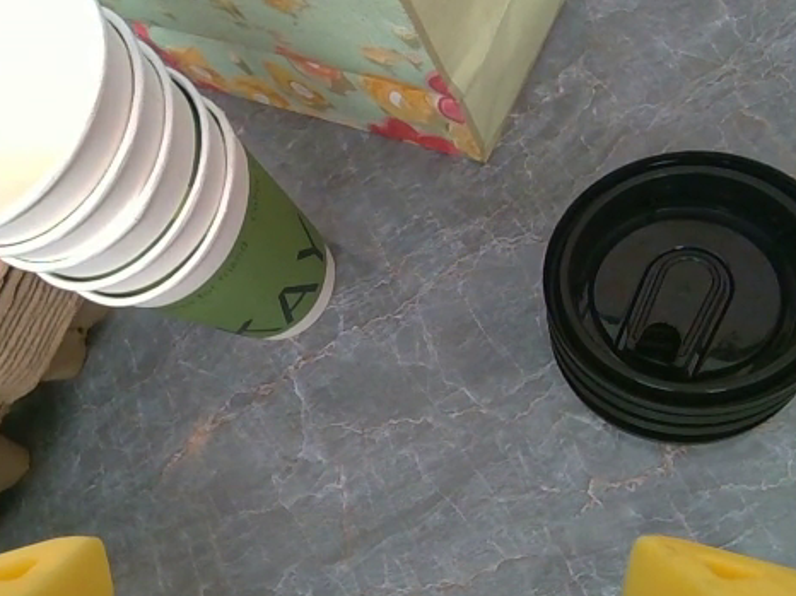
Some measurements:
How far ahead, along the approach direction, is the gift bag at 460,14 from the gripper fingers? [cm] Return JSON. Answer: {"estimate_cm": 20.4}
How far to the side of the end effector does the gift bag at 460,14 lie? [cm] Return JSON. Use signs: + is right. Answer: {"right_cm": 3.6}
